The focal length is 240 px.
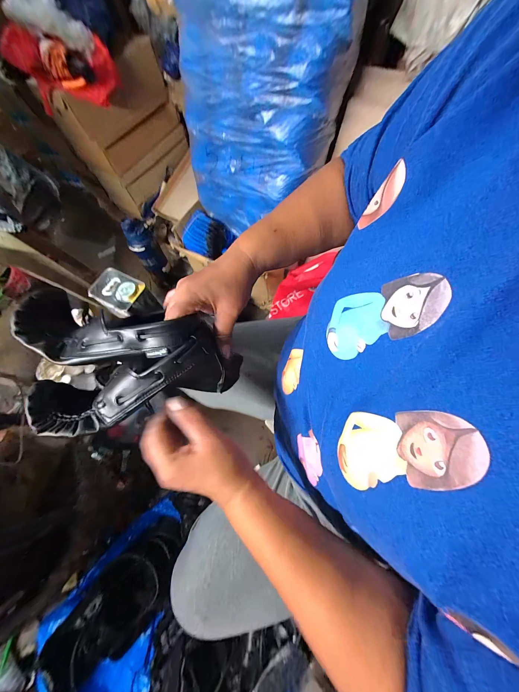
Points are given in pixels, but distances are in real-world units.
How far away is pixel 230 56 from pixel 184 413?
612 mm

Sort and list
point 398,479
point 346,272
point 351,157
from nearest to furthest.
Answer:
point 398,479, point 346,272, point 351,157

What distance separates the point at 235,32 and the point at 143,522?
1062 mm

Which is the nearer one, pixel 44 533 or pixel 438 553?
pixel 438 553

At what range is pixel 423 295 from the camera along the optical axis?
16.0 cm

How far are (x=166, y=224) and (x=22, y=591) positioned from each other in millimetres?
992

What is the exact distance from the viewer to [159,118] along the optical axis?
78.9 cm

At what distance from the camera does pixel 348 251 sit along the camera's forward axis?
0.676 ft

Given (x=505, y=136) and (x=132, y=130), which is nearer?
(x=505, y=136)

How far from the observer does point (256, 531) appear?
0.214 m

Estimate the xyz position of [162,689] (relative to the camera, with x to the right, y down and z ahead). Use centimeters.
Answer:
(-19.4, 68.5, 48.0)

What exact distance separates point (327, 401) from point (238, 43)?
24.07 inches

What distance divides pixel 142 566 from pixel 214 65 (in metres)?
1.093

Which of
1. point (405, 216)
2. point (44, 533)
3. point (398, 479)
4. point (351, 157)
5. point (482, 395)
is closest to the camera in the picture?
point (482, 395)

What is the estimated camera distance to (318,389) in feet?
0.736

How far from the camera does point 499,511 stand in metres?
0.114

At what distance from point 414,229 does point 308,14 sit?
459mm

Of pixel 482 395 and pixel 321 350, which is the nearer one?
pixel 482 395

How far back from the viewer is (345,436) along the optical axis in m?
0.181

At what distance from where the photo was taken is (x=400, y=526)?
0.145 meters

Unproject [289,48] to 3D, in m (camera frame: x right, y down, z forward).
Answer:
(0.049, -0.489, 0.396)

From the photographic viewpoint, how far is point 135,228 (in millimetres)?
742

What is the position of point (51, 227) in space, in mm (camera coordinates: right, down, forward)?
(-956, -543, 1104)
